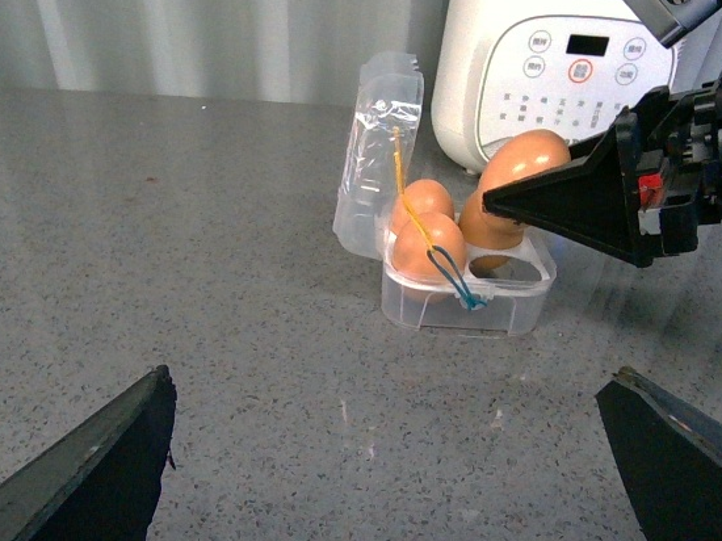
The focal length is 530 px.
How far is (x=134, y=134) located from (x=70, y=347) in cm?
37.4

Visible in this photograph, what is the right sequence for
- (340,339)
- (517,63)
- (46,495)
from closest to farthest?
(46,495), (340,339), (517,63)

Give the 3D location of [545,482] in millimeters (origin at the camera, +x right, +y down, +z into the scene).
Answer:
(79, 91, 227)

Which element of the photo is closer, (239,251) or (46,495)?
(46,495)

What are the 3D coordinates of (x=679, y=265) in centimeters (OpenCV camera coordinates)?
(23.9, -0.3, 40.1)

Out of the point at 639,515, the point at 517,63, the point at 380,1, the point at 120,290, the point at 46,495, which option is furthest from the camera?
the point at 380,1

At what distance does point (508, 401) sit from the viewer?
0.27m

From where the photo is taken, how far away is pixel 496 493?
22.0cm

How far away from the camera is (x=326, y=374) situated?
0.894 ft

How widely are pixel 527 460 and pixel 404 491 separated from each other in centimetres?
6.0

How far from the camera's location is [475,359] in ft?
0.96

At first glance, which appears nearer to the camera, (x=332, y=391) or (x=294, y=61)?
(x=332, y=391)

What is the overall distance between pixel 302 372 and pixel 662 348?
0.21 m

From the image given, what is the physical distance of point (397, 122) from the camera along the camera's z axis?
0.26 m

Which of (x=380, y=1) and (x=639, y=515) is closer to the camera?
(x=639, y=515)

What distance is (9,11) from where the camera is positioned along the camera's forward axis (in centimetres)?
67.0

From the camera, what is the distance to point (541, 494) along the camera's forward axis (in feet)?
0.73

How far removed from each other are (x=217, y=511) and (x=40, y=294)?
19.8cm

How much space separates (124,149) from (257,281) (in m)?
0.30

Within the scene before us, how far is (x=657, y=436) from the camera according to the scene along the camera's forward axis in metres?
0.09

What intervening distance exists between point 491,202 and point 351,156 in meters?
0.08

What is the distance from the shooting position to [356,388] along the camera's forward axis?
0.872ft

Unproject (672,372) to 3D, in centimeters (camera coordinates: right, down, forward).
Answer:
(17.3, 5.7, 29.5)
